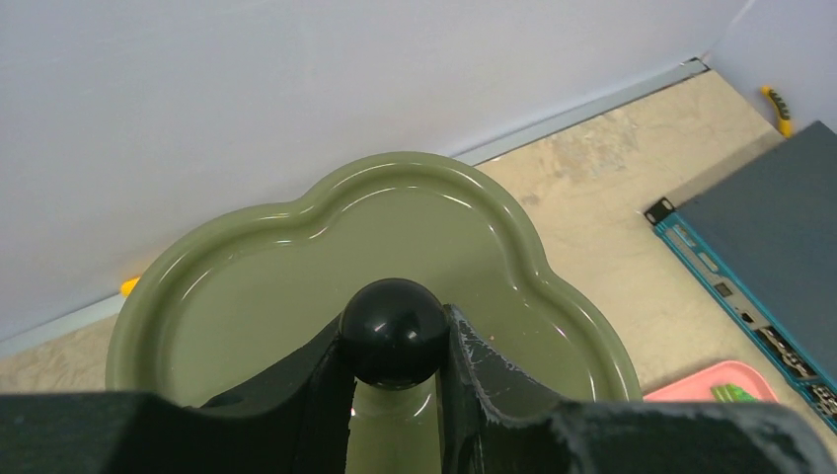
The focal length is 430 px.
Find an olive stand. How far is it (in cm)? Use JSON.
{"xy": [248, 258], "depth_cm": 19.2}
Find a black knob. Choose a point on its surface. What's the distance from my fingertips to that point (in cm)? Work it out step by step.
Where the fingertips would meet: pixel (402, 313), depth ≈ 14.8 cm
Black knob: pixel (394, 321), depth ≈ 11.2 cm
Forward = object depth - fingertip depth = 11.2 - 14.8 = -3.6 cm
Right of the fingertips ≈ 0.0 cm
Down from the fingertips ≈ -0.4 cm
Total distance = √(forward² + right² + down²) = √((-3.6)² + 0.0² + (-0.4)²) = 3.6 cm
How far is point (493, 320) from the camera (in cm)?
18.5
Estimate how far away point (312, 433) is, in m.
0.070
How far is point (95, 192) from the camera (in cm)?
32.4
